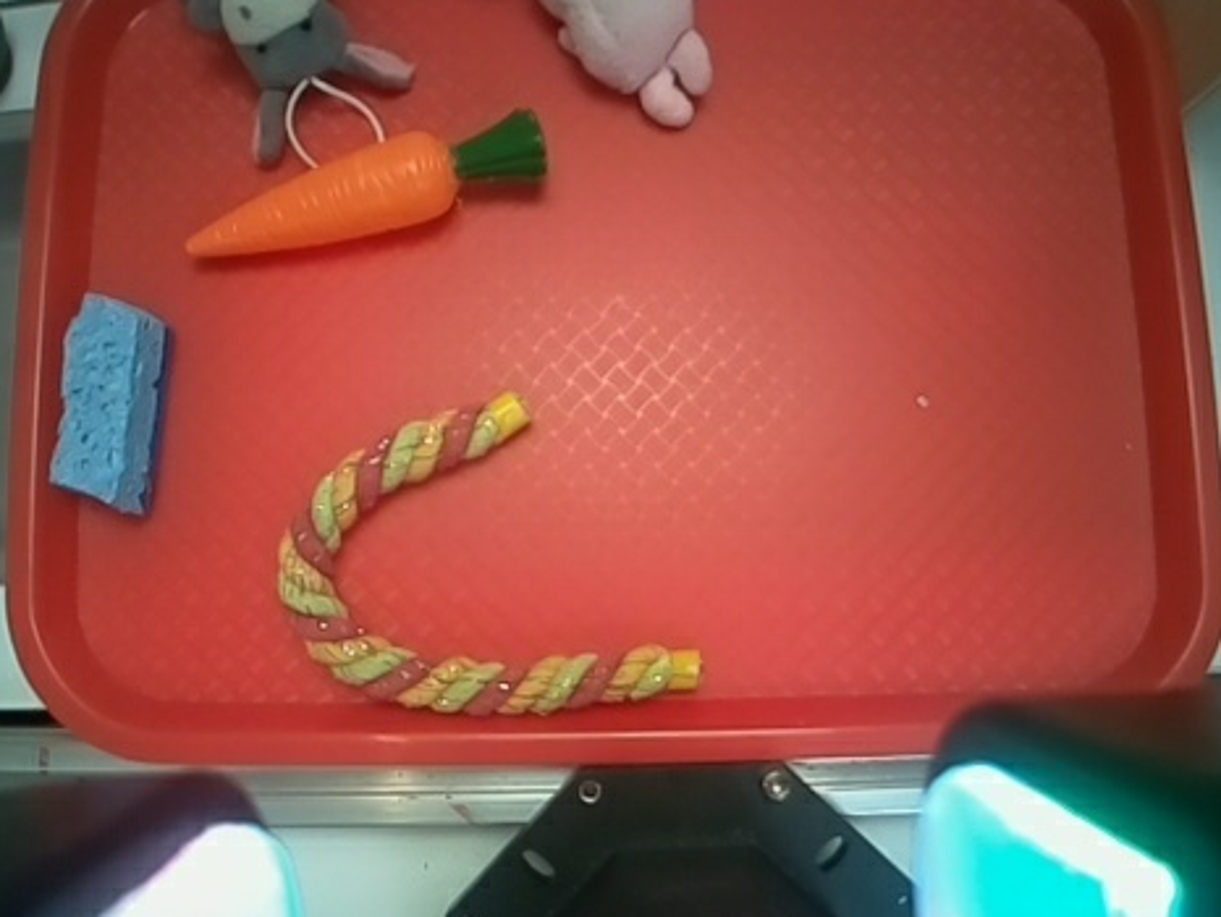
Camera-to-orange toy carrot located at [334, 192] range? Give it in cm. No need to be exact. Just the number.
29
What is the maximum extent of the blue sponge located at [108, 402]? Give it in cm. No need to be exact. Just the number.
7
Check whether the width of the blue sponge located at [108, 402] is under 6 cm. (Y/N)
Y.
how far between the blue sponge located at [108, 402] and the grey plush located at [284, 11]
Give it in cm. No need to be exact. Just the number.
15
How far does the camera sit from the pink plush located at [622, 1]? Give it in cm. No need to be exact. Just the number.
29
